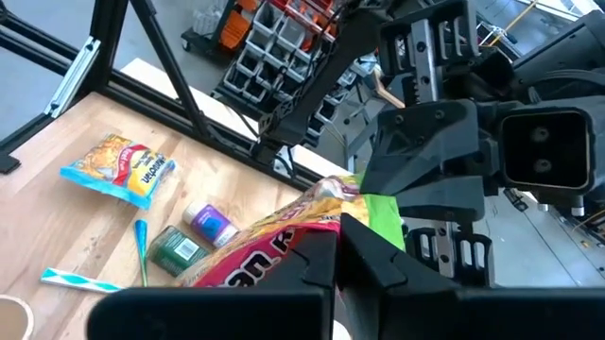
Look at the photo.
Query: What depth does the camera see the point at (295, 235) at? Use centimeters.
Result: 8.8 centimeters
Query: what's the real distance the point at (208, 21) to the point at (97, 124)
Use centimeters.
Result: 231.9 centimeters
Query: Guess how far the point at (245, 218) is from the lens. Use centimeters.
Result: 59.1 centimeters
